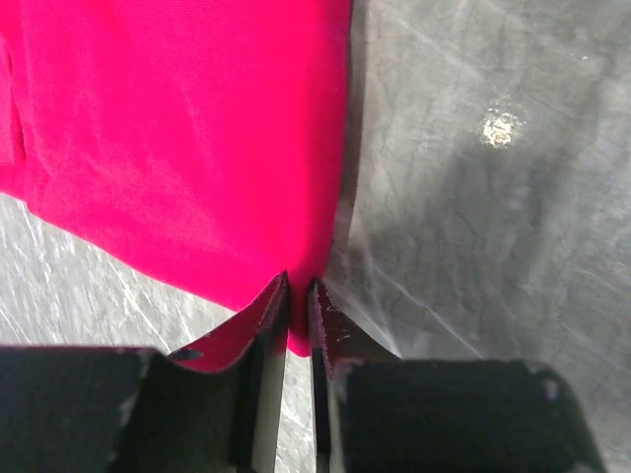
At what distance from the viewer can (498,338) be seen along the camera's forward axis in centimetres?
12.1

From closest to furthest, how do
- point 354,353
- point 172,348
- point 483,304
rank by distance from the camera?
point 354,353 → point 483,304 → point 172,348

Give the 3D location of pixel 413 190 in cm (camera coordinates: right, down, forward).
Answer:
(3.2, -1.5, 12.4)

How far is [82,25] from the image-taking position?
174 millimetres

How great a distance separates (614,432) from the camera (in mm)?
110

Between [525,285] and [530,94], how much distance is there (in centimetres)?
5.3

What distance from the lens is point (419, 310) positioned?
13.5cm

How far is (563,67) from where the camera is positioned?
93 millimetres

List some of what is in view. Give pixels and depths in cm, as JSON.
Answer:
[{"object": "shirt", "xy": [197, 147], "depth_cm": 16.0}]

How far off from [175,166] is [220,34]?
0.197 ft

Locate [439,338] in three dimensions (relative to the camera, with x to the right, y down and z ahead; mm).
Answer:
(43, 35, 133)

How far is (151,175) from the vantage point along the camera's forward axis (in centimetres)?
18.1

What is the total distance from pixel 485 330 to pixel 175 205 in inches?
5.47

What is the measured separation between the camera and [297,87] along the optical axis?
0.415 ft

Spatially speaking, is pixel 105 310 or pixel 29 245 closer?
pixel 105 310

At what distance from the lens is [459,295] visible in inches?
4.91

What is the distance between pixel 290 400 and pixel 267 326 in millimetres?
109

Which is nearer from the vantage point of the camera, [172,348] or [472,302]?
[472,302]
